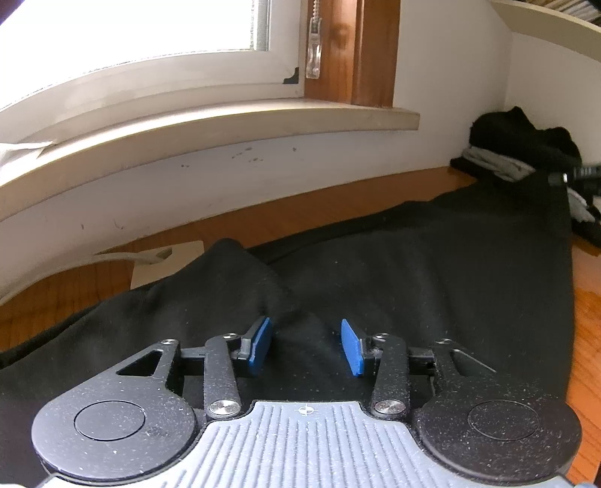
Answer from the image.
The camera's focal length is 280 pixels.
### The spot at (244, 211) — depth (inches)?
~12.1 in.

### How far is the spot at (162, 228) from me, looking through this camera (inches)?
~10.4 in.

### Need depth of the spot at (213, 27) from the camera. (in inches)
~10.6 in.

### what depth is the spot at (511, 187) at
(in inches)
~17.5 in.

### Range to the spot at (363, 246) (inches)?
~9.3 in.

